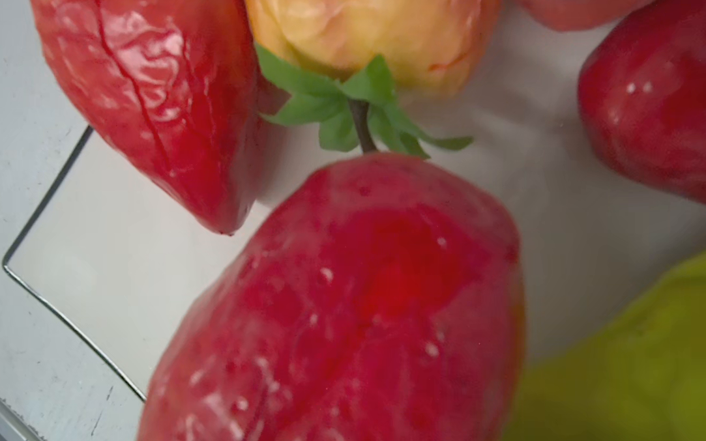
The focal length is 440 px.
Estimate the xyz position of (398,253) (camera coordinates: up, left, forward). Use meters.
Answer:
(-0.004, -0.006, 0.064)

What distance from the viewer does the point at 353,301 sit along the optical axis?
0.201 ft

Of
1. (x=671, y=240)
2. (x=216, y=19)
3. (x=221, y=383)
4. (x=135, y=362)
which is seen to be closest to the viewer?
(x=221, y=383)

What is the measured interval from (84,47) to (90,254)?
0.099 meters

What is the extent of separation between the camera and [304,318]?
0.060m

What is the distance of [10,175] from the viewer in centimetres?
16.1

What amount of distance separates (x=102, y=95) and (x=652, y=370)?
0.115 meters

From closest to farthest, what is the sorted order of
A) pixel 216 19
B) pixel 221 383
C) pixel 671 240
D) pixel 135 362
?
1. pixel 221 383
2. pixel 216 19
3. pixel 671 240
4. pixel 135 362

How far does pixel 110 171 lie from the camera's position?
15.0 centimetres

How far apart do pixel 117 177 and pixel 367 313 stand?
0.420ft

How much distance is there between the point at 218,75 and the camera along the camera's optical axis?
87 millimetres

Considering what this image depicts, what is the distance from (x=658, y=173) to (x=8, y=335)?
8.87 inches

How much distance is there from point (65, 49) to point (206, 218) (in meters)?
0.046

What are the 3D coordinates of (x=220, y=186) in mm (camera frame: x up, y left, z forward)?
(7, 31, 99)

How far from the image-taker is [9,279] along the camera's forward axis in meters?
0.164

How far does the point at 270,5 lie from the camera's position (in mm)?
84

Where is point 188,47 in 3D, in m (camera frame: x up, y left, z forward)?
(0.032, 0.032, 0.082)

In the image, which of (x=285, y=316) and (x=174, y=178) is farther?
(x=174, y=178)

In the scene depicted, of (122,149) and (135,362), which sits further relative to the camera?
(135,362)

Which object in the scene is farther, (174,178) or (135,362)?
(135,362)

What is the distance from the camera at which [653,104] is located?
0.094 meters

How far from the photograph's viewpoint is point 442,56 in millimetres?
88

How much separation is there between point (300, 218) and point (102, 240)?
12.2 cm
